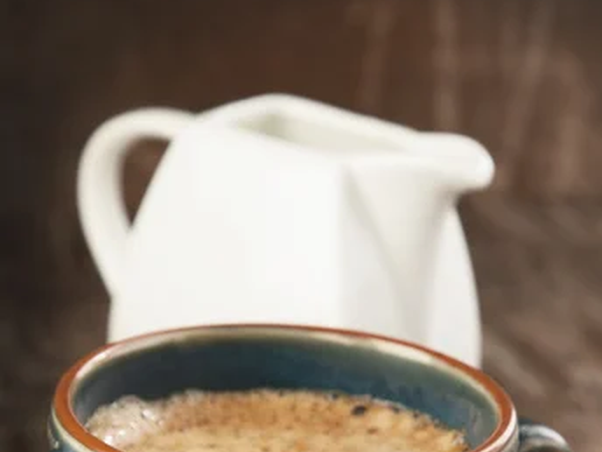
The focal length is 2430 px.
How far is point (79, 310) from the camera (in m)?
0.801
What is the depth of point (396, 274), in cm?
63.1
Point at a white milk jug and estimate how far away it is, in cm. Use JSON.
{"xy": [287, 221], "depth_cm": 62.6}
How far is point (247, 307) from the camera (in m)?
0.624
